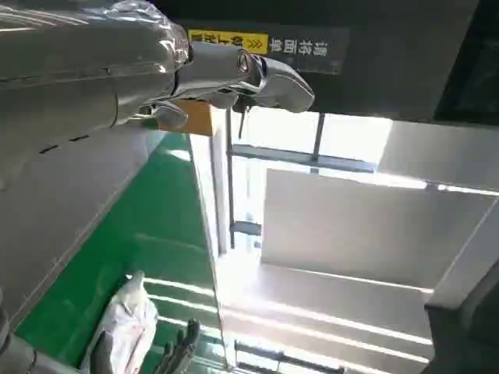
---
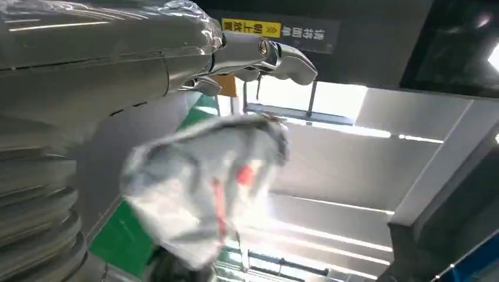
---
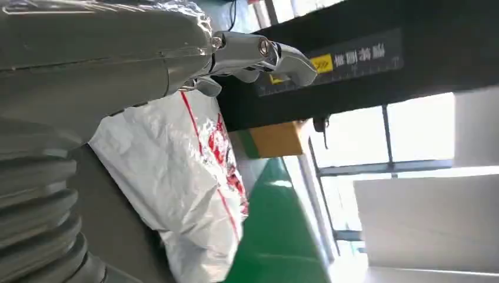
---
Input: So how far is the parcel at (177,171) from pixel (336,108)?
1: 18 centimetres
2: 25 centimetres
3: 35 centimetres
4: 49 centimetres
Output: 2
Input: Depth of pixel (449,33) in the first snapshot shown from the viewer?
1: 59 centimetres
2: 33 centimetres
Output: 2
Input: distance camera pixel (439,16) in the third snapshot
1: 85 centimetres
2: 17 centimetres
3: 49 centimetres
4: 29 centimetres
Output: 4
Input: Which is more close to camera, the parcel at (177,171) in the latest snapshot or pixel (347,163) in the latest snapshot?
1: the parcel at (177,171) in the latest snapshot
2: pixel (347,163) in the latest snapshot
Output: 1
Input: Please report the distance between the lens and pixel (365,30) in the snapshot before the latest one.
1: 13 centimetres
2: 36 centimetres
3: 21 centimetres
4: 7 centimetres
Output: 2
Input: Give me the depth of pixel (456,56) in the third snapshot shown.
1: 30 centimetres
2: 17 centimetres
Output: 1
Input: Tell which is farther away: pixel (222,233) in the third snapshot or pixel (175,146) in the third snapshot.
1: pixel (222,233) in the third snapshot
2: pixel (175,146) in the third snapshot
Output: 1
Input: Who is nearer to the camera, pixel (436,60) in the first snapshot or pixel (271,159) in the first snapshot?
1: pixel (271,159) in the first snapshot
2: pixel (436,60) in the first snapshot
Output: 2
